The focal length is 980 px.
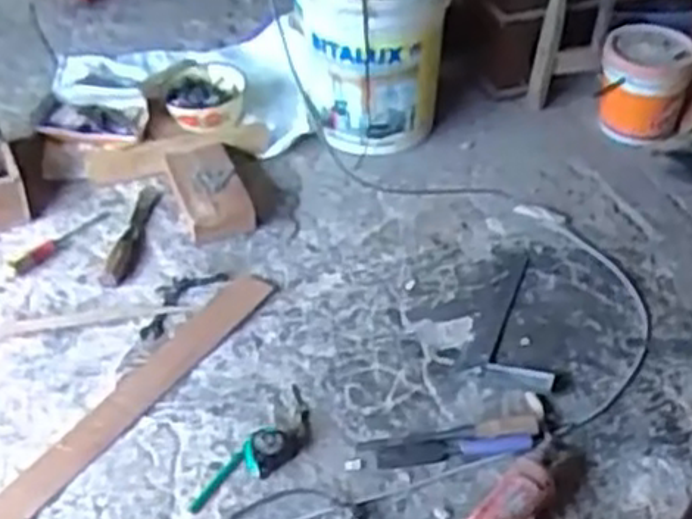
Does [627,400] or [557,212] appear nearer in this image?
[627,400]

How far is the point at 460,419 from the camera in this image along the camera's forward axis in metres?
1.56

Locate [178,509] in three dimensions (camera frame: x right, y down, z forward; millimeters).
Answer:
(-241, 362, 1429)

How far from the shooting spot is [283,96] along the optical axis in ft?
7.14

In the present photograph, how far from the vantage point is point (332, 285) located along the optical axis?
177.6 centimetres

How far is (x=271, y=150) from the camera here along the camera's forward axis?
2.03 meters

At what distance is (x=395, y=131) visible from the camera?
6.685 ft

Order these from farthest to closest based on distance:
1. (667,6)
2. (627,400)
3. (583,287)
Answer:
(667,6)
(583,287)
(627,400)

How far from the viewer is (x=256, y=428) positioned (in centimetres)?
152.0

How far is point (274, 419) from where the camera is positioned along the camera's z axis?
1.53 meters

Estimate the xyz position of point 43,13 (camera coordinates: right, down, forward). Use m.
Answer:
(-0.687, -0.560, 2.356)

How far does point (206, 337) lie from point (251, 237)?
262 mm

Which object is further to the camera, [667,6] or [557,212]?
[667,6]

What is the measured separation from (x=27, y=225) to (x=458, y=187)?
81.6cm

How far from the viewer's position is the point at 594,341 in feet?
5.53

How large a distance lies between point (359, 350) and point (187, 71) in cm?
78.3

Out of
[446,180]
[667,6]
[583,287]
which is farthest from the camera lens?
[667,6]

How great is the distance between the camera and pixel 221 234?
6.044ft

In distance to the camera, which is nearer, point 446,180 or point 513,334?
point 513,334

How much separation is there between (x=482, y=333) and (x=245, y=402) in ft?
1.40

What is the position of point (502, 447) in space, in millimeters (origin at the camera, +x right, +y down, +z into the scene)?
(241, 291, 1486)

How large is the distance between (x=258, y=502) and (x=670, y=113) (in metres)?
1.29

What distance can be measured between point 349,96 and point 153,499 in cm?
89.3
